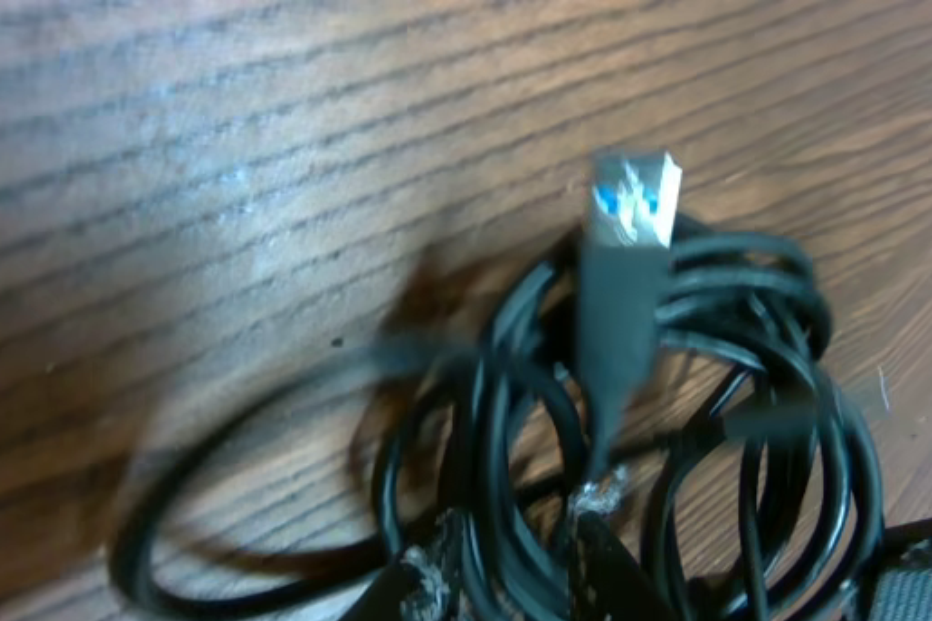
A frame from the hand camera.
Operator: Can you tell me how I should move the hand, sideways, vertically and forward or back, to get to the silver-tipped plug at (637, 178) in mm? Use signs: + is right and up and forward.
Robot: (+23, +48, +46)
